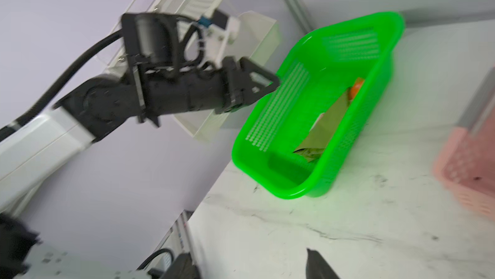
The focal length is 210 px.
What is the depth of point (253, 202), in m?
0.519
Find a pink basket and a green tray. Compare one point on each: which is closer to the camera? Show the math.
Pink basket: at (490, 166), depth: about 26.0 cm
Green tray: at (345, 50), depth: about 48.8 cm
Compare the depths: 26.0 < 48.8
Closer to the camera: pink basket
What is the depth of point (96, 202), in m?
0.605
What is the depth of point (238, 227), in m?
0.513
